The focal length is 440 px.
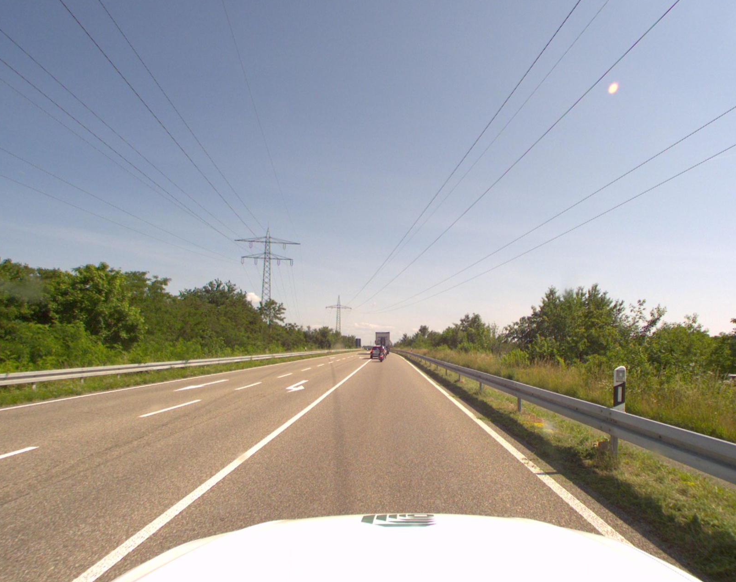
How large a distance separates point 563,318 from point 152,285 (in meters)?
35.2

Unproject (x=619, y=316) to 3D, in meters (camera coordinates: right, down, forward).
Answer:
(23.11, 2.29, 39.53)

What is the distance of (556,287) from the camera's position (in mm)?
41812

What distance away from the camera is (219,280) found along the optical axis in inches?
2702

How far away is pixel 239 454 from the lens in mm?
6278

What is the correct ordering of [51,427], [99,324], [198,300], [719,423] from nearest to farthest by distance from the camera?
[719,423]
[51,427]
[99,324]
[198,300]

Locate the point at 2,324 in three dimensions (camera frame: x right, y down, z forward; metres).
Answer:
(-15.21, 1.45, 19.46)

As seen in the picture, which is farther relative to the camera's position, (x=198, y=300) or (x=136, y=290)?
(x=198, y=300)

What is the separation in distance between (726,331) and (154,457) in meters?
24.0

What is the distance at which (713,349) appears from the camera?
20.0 metres

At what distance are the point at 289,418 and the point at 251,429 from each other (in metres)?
1.35

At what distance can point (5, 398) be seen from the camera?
456 inches

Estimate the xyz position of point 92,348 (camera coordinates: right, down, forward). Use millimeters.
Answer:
(-13391, 2853, 22313)

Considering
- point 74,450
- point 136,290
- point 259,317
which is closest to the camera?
point 74,450

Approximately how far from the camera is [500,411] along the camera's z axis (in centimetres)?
922

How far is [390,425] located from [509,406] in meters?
3.05

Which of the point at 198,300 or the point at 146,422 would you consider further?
the point at 198,300

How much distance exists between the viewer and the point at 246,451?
6.29m

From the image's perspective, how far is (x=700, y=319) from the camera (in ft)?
77.6

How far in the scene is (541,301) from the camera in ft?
135

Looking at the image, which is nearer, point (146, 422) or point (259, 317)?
point (146, 422)

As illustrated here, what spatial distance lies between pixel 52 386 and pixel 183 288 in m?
58.3

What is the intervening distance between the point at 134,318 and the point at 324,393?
56.4 ft
